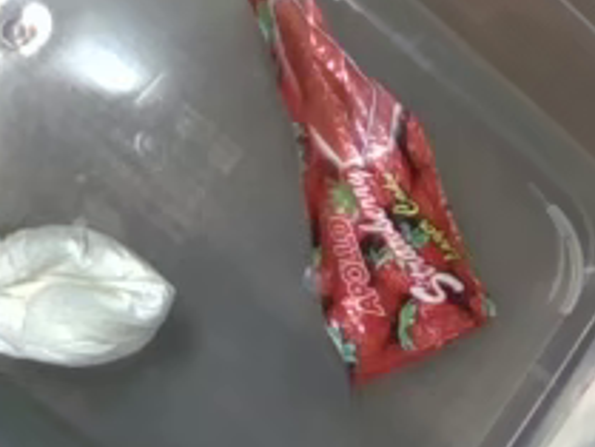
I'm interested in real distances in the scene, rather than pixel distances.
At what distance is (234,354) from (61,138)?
0.280 feet

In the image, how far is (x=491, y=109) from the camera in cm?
31.8

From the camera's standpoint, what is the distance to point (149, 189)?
0.30m

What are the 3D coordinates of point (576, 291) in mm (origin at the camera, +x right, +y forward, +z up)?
(98, 316, -24)

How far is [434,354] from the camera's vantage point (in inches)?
12.12

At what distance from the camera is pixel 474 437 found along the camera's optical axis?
0.31 meters

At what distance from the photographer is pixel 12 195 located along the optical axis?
0.30m

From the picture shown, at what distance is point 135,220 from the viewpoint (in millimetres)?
302

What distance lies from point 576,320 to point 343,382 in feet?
0.28

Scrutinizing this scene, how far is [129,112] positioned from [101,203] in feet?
0.10

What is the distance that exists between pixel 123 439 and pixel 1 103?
108mm

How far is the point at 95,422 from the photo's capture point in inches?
11.53

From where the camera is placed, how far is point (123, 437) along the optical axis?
294 mm

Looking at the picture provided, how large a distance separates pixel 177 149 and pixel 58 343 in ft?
0.24

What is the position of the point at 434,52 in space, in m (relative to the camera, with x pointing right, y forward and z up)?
(0.047, 0.316, 0.059)

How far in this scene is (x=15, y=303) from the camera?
267 millimetres

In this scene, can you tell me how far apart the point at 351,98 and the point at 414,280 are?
0.202 feet

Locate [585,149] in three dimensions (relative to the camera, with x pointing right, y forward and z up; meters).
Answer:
(0.101, 0.313, 0.026)
